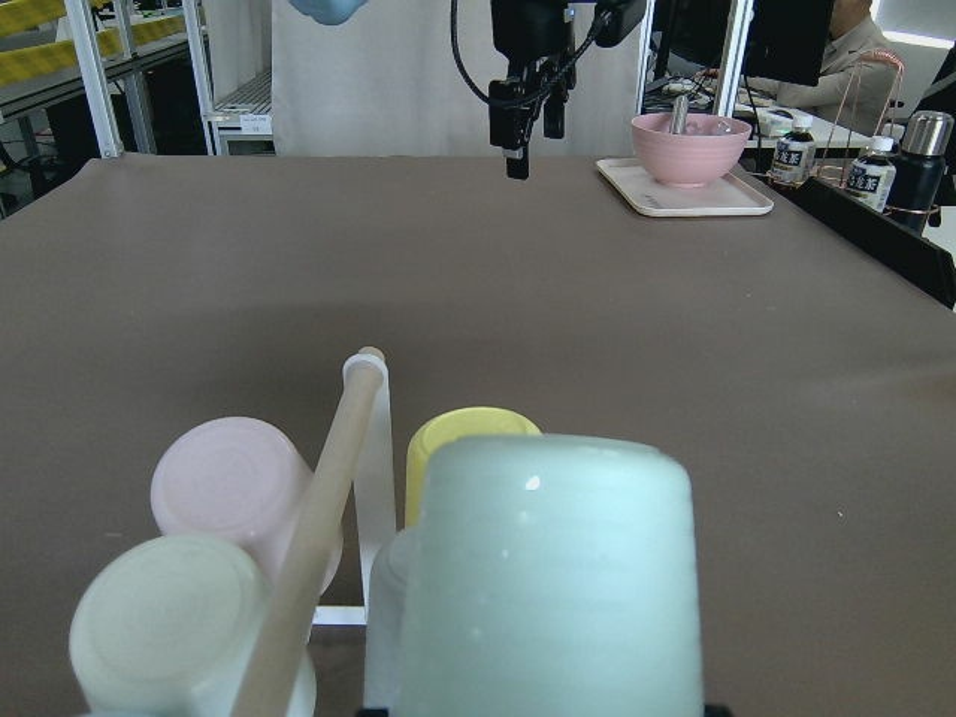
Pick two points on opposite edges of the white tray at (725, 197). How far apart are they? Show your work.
Actual size ≈ 25.5 cm
Edges: (611, 182), (771, 207)
Size in the image = √((771 − 611)² + (207 − 182)²) = 162 px
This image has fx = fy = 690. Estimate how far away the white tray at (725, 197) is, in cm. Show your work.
Distance = focal length × actual size ÷ size in the image = 690 × 25.5 ÷ 162 = 108.6 cm
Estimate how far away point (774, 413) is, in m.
0.59
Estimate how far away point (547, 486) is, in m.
0.13
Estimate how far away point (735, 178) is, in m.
1.19
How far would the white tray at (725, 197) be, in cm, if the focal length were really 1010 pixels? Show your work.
Distance = focal length × actual size ÷ size in the image = 1010 × 25.5 ÷ 162 = 159.0 cm
